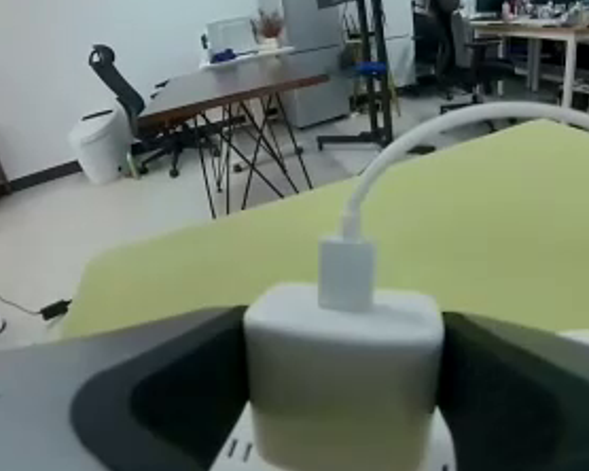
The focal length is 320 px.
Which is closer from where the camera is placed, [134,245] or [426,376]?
[426,376]

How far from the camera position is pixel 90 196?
2375 millimetres

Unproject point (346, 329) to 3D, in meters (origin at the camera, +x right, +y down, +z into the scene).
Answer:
(0.012, 0.023, 0.077)

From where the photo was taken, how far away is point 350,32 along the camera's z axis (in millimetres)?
2366

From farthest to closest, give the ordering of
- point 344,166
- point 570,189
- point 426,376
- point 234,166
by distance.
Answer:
point 234,166
point 344,166
point 570,189
point 426,376

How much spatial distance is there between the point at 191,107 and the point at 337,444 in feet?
3.07

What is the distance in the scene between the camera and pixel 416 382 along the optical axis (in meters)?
0.08

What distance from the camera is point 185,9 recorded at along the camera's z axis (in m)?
2.24

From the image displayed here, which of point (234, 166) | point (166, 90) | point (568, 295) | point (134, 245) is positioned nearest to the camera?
point (568, 295)

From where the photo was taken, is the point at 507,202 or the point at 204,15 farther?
the point at 204,15

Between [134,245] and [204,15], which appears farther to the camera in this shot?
[204,15]

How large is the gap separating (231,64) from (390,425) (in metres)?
1.78

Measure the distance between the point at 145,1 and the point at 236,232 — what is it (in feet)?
9.52

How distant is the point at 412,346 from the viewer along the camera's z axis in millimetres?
73

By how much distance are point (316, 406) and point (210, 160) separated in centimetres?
257.6

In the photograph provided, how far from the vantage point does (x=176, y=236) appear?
307 millimetres

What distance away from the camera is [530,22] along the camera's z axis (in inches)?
63.13

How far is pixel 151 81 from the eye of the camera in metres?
2.52

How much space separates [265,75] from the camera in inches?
41.69

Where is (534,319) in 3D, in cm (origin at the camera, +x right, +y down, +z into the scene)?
(13.3, 5.5, 15.5)

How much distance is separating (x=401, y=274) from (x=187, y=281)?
160 millimetres

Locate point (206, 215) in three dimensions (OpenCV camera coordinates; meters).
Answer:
(-0.499, -0.104, 1.830)

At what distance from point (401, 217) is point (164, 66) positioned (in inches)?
114.30
